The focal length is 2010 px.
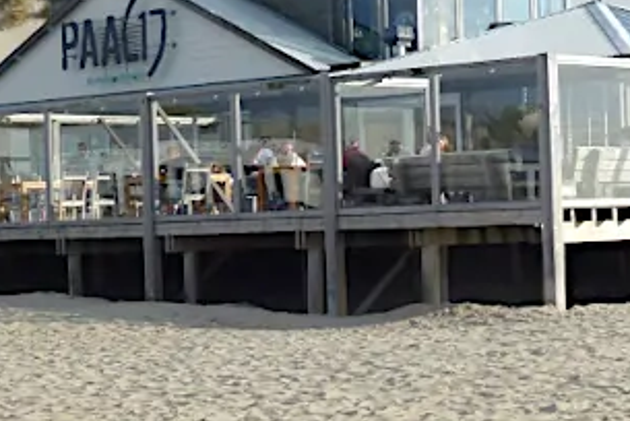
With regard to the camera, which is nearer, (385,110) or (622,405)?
(622,405)

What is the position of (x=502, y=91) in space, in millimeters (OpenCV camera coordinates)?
(1750, -1105, 18650)

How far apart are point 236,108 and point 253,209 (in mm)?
1087

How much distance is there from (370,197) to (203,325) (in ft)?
6.83

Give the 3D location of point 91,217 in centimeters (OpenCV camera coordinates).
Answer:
(-256, 8, 2315)

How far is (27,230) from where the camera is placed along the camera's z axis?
24133 millimetres

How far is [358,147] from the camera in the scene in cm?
2020

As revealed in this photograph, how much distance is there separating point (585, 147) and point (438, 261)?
6.35 ft

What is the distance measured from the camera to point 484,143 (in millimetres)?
18872

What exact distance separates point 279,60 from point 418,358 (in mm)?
8861

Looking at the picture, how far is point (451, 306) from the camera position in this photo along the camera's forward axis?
61.9 feet

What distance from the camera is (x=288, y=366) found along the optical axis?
49.8 feet

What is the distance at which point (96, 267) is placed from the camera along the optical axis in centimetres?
2437

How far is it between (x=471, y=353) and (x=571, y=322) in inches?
83.2

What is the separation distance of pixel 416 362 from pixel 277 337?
118 inches

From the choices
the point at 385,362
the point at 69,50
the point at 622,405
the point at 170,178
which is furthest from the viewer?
the point at 69,50

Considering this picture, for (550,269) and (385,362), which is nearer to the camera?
(385,362)

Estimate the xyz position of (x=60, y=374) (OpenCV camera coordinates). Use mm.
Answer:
(-1896, 1225, 15115)

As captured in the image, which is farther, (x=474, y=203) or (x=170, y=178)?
(x=170, y=178)

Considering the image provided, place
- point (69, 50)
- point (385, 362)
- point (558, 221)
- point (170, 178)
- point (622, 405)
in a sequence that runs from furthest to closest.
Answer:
point (69, 50) > point (170, 178) > point (558, 221) > point (385, 362) > point (622, 405)

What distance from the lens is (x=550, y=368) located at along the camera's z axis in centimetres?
1415

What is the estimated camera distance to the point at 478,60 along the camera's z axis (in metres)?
18.6

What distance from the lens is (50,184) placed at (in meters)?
23.6
